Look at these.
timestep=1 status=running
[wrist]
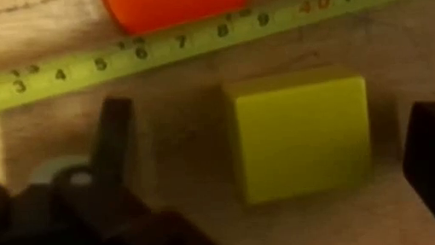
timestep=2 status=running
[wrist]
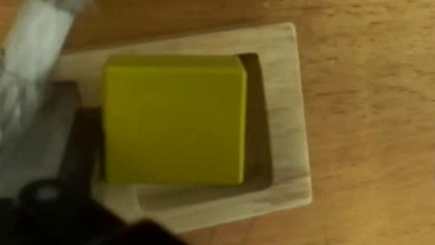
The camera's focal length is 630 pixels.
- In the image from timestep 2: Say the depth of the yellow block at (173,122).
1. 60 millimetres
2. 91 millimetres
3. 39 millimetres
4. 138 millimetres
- 4
